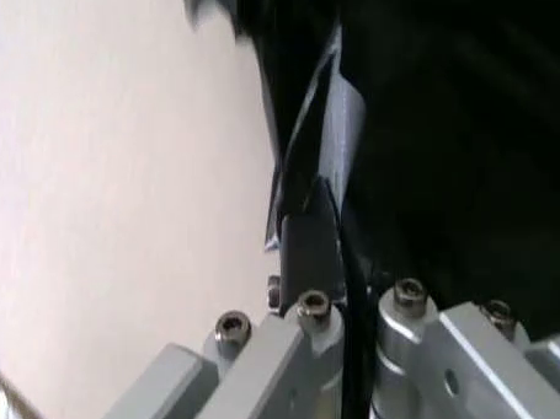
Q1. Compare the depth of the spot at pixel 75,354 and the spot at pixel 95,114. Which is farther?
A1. My answer is the spot at pixel 75,354.

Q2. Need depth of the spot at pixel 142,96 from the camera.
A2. About 29.8 centimeters.

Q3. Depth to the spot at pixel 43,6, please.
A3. 30.7 centimeters, roughly.

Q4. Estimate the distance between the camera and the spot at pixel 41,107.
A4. 35.1 centimeters from the camera.

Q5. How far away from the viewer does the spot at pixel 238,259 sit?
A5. Close to 31.6 centimeters.

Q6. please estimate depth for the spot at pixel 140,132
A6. About 31.2 centimeters.

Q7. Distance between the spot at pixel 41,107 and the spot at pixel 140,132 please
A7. I'd say 11.0 centimeters.

